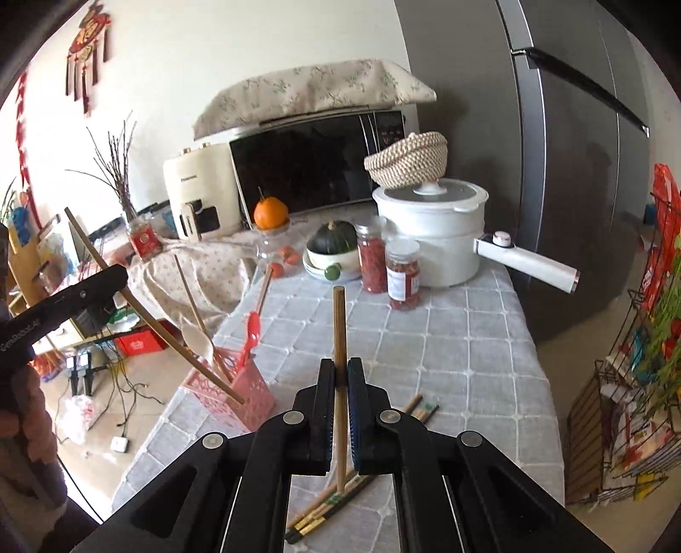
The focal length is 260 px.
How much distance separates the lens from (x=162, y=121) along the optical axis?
637mm

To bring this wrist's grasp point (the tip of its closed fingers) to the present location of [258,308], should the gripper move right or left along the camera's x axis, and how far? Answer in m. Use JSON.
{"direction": "left", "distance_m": 0.092}

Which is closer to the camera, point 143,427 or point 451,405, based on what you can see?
point 451,405

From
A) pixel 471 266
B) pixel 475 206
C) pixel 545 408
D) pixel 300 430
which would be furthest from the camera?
pixel 471 266

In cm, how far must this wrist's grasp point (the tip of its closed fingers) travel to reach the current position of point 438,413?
23.3

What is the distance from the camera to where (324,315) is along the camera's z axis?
0.491 m

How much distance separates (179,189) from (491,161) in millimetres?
839

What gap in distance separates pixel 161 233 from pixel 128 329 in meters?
0.401

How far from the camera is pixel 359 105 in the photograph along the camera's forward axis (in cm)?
49.8

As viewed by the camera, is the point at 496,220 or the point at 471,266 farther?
the point at 496,220

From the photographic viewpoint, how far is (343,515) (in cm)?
20.8

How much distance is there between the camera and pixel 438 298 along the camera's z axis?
18.67 inches

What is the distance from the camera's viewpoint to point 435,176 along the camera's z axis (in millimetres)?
425

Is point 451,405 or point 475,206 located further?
point 475,206

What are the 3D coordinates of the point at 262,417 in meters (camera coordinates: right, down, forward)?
(-0.108, 0.159, 0.317)

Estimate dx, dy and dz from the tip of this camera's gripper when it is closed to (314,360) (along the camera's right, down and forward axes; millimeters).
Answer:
(-45, 61, 276)

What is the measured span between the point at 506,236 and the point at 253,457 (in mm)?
476

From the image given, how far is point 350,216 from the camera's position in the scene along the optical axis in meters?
0.694

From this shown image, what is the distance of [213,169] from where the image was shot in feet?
1.989

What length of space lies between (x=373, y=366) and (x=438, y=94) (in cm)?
79.0

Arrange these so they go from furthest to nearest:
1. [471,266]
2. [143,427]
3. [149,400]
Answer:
[149,400] → [143,427] → [471,266]

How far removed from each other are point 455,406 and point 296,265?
19.89 inches

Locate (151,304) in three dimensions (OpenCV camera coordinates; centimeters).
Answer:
(-62.9, 1.7, 70.0)

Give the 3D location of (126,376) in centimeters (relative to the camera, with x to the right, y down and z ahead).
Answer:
(-95.6, 34.1, 82.8)

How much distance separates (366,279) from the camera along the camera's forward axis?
514 mm

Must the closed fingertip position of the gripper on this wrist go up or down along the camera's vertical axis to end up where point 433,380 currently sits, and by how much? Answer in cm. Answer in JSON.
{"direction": "down", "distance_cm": 7.7}

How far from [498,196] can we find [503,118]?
0.200 m
